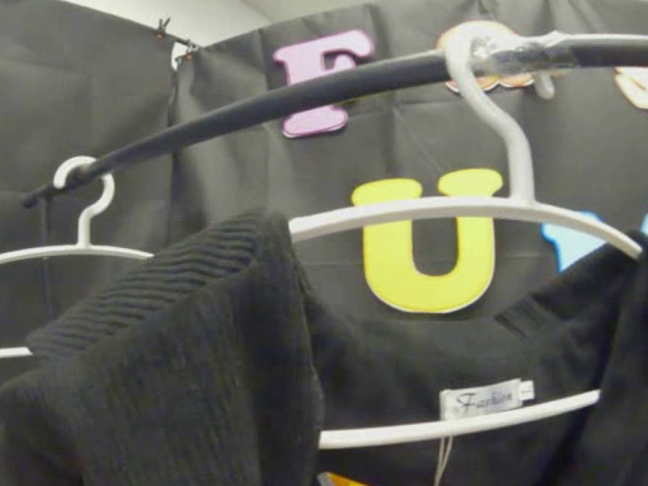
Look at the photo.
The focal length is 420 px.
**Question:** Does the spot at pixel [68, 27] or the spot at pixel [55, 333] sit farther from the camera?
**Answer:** The spot at pixel [68, 27].

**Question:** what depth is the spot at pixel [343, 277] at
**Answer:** 891 mm.

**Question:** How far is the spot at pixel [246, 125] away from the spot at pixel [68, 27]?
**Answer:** 1184 mm.

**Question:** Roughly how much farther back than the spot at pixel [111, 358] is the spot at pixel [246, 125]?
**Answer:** 151 mm.

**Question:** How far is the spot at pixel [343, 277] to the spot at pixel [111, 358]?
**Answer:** 810 mm.

